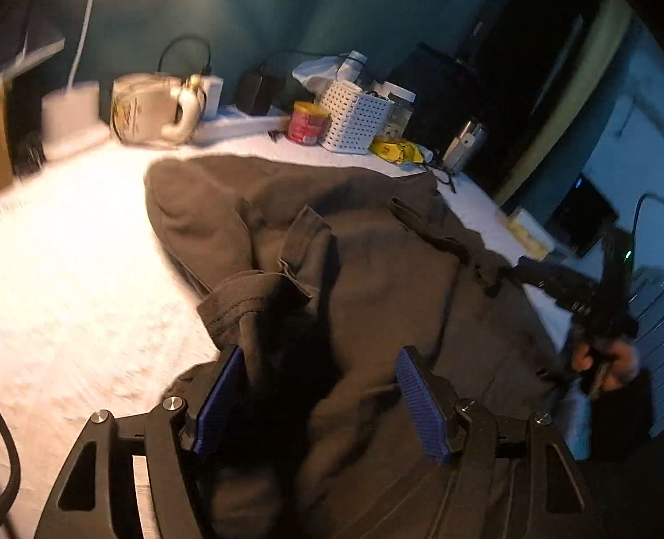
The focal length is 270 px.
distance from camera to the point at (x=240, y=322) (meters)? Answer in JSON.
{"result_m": 0.12}
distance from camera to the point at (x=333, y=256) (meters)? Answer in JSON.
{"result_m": 0.23}
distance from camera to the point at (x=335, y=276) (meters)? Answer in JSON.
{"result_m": 0.22}
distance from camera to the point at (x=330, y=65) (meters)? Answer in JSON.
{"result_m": 0.33}
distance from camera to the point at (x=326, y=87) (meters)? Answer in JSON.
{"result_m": 0.36}
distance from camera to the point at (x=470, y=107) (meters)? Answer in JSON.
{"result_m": 0.60}
